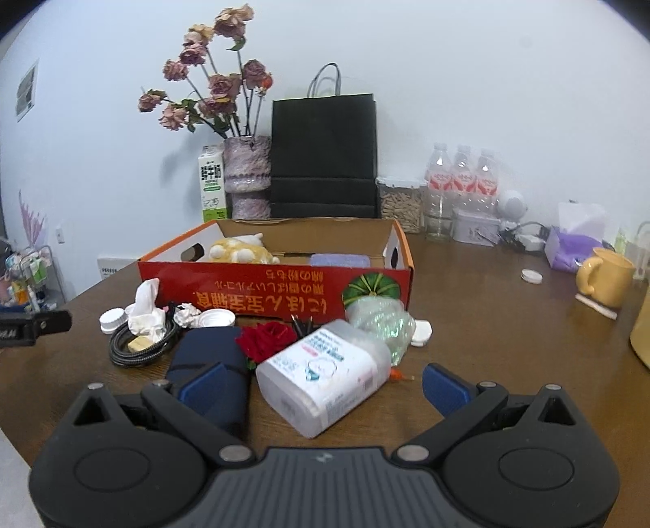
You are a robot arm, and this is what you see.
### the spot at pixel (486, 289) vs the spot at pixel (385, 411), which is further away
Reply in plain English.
My answer is the spot at pixel (486, 289).

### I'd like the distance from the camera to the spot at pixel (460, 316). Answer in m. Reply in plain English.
Maybe 0.343 metres.

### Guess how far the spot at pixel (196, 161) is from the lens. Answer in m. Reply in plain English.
I'd say 0.835 metres.

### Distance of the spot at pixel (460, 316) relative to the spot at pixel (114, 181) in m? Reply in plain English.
~1.266 metres

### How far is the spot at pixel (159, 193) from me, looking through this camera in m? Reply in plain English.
Roughly 0.914 metres.

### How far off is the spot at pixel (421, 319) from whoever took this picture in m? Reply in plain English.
It's 0.339 metres away.

